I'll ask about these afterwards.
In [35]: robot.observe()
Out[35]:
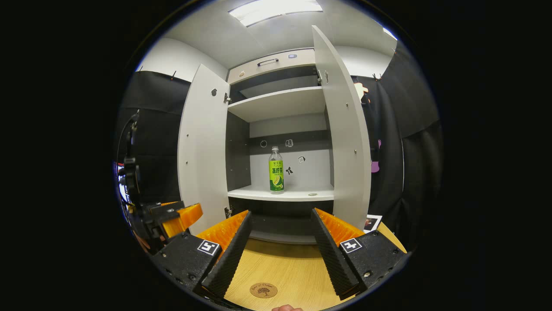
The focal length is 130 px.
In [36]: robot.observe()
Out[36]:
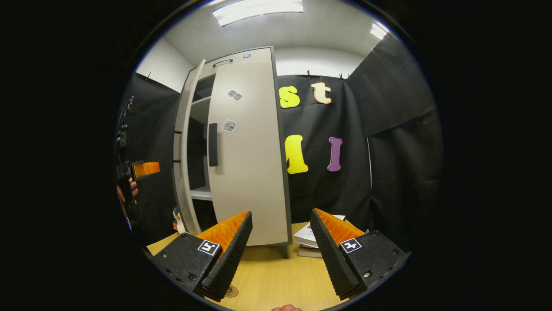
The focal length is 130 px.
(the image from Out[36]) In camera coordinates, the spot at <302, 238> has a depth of 0.370m.
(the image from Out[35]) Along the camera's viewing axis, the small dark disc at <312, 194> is 0.464m out.
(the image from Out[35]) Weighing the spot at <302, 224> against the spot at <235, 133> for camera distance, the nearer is the spot at <302, 224>.
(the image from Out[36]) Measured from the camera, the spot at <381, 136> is 0.683m away.
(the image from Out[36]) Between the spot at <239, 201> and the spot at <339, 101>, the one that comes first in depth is the spot at <239, 201>.
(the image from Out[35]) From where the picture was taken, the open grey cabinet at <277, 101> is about 0.564m away.
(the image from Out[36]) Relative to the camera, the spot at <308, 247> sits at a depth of 0.362m.
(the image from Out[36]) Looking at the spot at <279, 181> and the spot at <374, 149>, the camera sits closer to the spot at <279, 181>.
